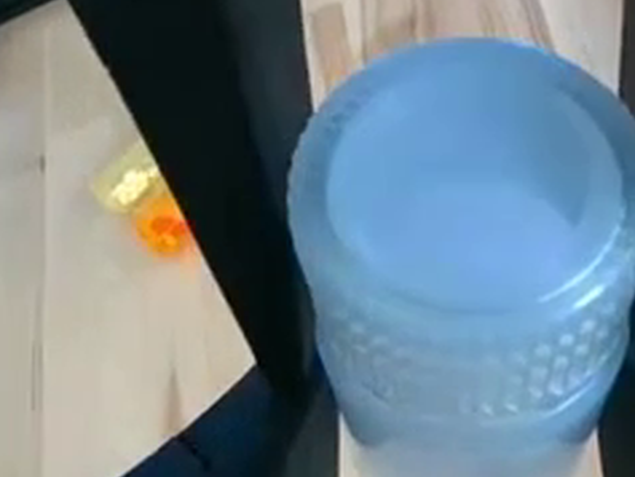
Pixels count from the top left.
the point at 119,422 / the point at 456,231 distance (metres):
0.34
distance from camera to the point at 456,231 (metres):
0.07
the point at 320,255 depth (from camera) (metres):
0.07
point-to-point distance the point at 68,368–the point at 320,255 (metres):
0.36
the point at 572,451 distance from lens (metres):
0.10
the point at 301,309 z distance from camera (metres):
0.09
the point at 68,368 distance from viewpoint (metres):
0.41
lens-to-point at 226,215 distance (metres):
0.08
